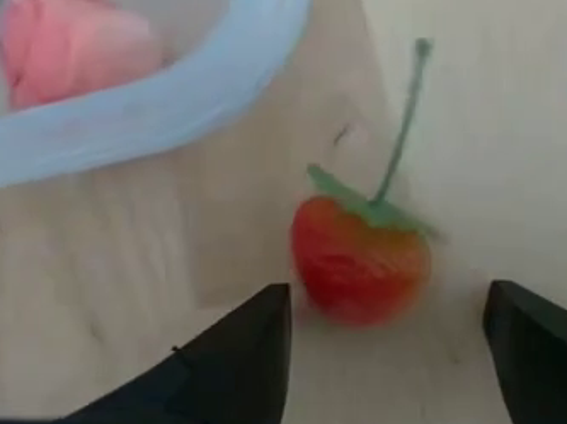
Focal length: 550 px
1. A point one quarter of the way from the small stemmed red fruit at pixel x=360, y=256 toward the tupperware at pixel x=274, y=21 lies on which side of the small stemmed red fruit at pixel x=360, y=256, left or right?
Left.
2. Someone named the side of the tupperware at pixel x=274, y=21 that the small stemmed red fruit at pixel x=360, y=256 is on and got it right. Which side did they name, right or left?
Right.
